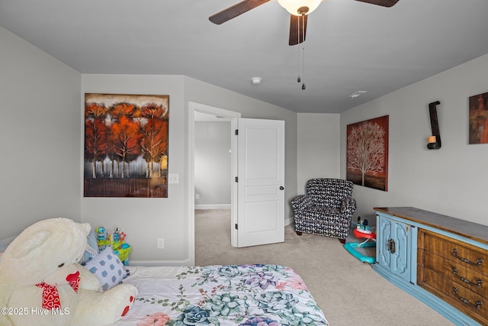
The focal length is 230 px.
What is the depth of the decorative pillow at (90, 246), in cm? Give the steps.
Edge pixels: (93, 230), (82, 265)
True size ≈ 25.8 cm
Size in the image = √((93 - 82)² + (265 - 230)²) = 37 px
Distance from the camera = focal length · true size / size in the image = 230 · 25.8 / 37 = 160.4 cm
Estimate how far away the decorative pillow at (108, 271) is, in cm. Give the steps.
Edge pixels: (96, 254), (119, 284)
True size ≈ 23.8 cm
Size in the image = √((119 - 96)² + (284 - 254)²) = 38 px
Distance from the camera = focal length · true size / size in the image = 230 · 23.8 / 38 = 144.1 cm
